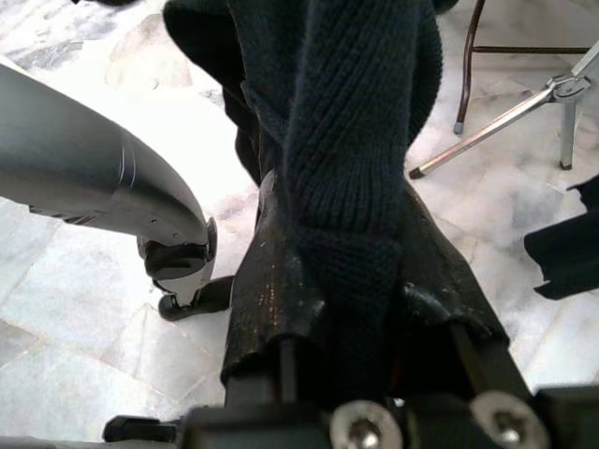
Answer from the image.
[request] I'm checking: the point at (474, 137) further than 0.4 meters from the camera?
A: Yes
B: No
[reply] A
[request] Which of the two, the point at (487, 421) or the point at (67, 31), is further from the camera?
A: the point at (67, 31)
B: the point at (487, 421)
[reply] A
[request] How far does the point at (487, 421) sit from the point at (201, 273)?
A: 0.480 meters
B: 0.760 meters
[reply] A
[request] Okay, the point at (201, 273) versus the point at (420, 433): which one's closer to the camera?
A: the point at (420, 433)
B: the point at (201, 273)
[reply] A
[request] Give me the depth of the point at (539, 179).
A: 0.564 meters
B: 1.009 meters
[reply] B
